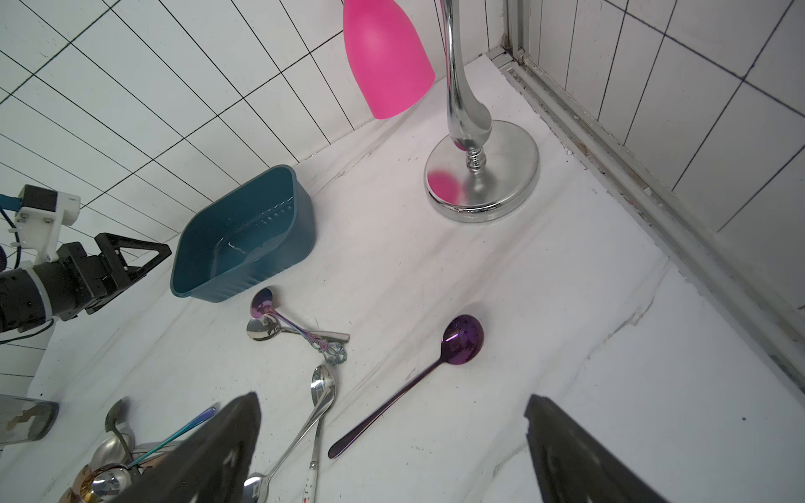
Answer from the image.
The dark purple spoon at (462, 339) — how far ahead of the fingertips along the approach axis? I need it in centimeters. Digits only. 15
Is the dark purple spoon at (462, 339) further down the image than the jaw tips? no
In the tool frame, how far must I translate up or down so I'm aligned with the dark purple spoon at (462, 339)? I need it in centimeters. 11 down
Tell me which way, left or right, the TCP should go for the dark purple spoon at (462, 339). right
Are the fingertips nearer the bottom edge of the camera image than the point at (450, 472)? no
